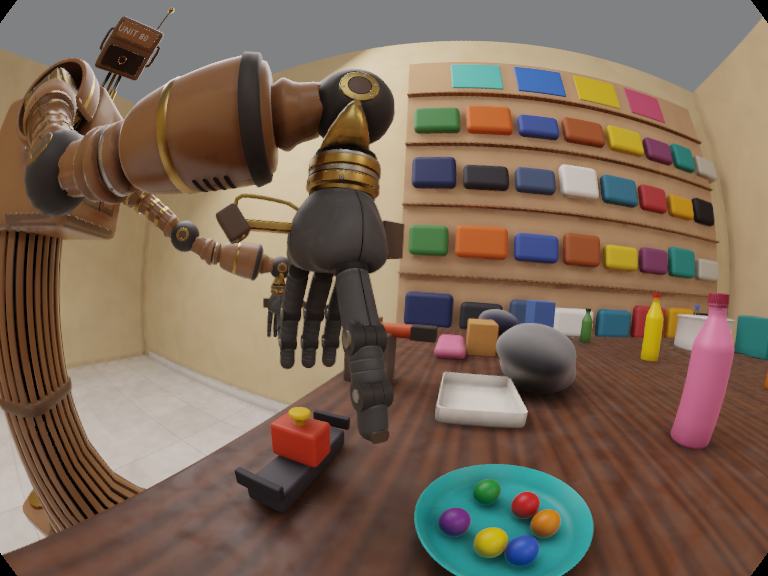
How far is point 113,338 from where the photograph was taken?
6.842 feet

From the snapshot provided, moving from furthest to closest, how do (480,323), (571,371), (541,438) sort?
(480,323) → (571,371) → (541,438)

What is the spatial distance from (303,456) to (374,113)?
307mm

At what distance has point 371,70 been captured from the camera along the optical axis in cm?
174.1

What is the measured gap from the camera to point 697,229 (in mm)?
1036

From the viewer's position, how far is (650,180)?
3.785 feet

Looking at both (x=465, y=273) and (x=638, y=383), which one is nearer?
(x=638, y=383)

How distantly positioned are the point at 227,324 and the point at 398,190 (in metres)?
1.706

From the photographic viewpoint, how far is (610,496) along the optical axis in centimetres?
16.3

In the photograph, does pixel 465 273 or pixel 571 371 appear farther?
pixel 465 273

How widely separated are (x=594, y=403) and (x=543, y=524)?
15.20 inches

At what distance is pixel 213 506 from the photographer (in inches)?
6.30

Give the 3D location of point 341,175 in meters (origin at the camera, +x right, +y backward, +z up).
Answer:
(-0.030, -0.187, 0.080)

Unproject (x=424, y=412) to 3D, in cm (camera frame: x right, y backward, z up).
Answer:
(6.5, -41.7, -19.9)

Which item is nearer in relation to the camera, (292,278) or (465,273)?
(292,278)

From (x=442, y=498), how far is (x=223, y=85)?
14.60 inches

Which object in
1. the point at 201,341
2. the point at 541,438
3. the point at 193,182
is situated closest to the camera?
the point at 193,182

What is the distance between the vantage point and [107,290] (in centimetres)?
201.7

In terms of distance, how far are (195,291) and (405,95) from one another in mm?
2410

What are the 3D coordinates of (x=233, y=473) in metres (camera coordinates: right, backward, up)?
(-0.153, -0.214, -0.189)

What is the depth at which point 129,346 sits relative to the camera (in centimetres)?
230.0

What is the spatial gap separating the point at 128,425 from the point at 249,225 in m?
2.133

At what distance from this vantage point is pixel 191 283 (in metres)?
2.210
